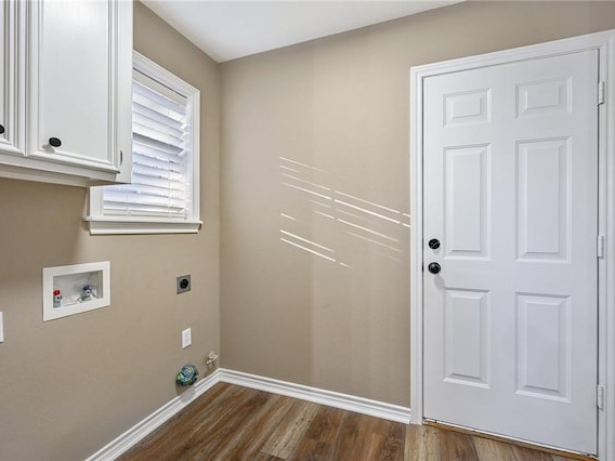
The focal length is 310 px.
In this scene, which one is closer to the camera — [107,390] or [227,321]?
[107,390]

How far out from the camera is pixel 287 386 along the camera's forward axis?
218cm

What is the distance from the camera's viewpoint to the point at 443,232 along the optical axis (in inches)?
68.3

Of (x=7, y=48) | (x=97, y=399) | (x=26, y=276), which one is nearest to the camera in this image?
(x=7, y=48)

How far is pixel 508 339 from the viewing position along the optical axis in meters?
1.61

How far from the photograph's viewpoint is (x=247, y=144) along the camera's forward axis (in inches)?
90.7

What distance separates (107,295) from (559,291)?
2314 millimetres

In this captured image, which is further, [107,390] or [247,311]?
[247,311]

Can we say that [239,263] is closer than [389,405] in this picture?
No

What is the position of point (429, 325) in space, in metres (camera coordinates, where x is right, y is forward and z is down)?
(0.72, 1.77, 0.56)

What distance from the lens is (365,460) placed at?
5.09 ft

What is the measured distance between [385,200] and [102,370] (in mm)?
1781

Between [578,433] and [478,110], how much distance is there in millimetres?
1748

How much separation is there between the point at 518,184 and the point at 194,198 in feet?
6.56

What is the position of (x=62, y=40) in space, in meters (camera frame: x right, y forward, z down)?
(-0.86, 1.12, -0.67)

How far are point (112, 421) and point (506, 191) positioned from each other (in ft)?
7.88

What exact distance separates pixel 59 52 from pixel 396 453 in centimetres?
228

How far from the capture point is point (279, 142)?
7.18ft

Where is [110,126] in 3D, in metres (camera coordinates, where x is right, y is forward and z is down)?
(-0.80, 1.29, -0.43)

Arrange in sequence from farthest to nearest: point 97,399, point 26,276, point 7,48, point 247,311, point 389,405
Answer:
point 247,311
point 389,405
point 97,399
point 26,276
point 7,48

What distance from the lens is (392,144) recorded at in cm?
185

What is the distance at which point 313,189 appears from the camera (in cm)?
208

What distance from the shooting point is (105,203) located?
1648 millimetres
